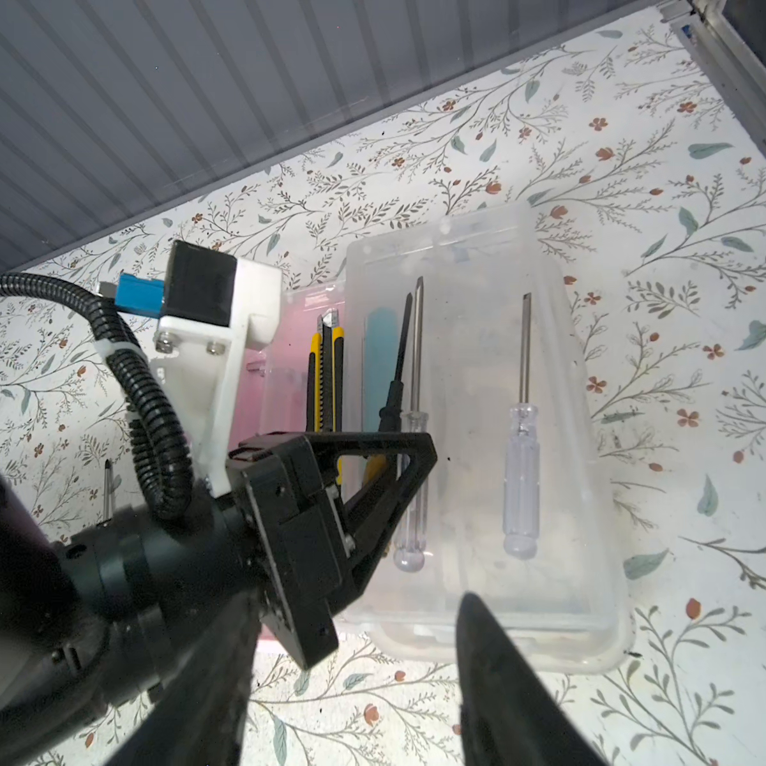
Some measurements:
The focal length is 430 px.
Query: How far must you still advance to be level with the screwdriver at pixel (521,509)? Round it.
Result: I'd say 10 centimetres.
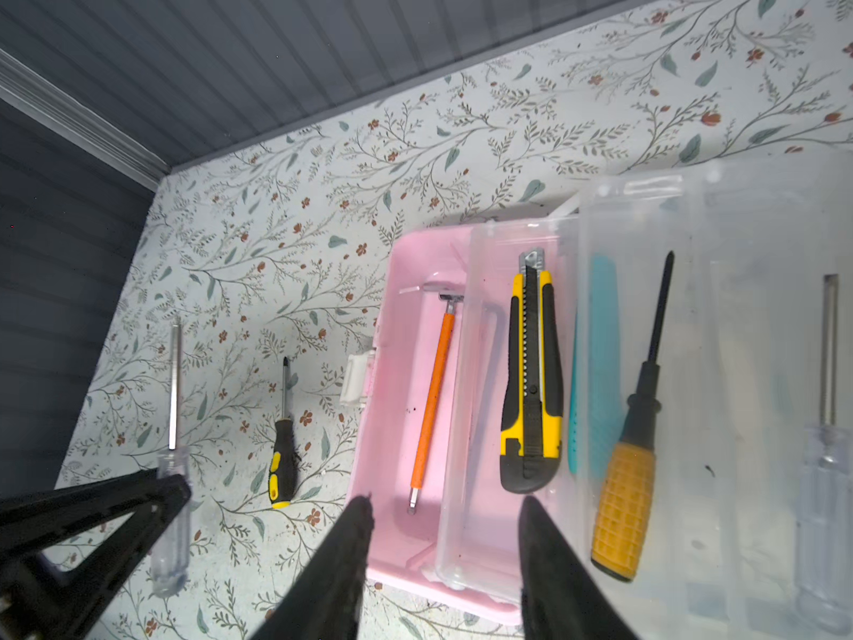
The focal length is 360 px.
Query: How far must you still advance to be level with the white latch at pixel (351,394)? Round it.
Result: I'd say 22 centimetres.
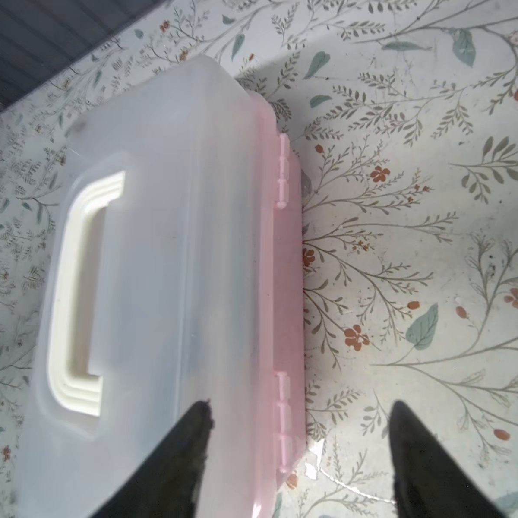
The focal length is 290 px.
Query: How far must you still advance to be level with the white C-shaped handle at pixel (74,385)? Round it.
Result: I'd say 6 centimetres.
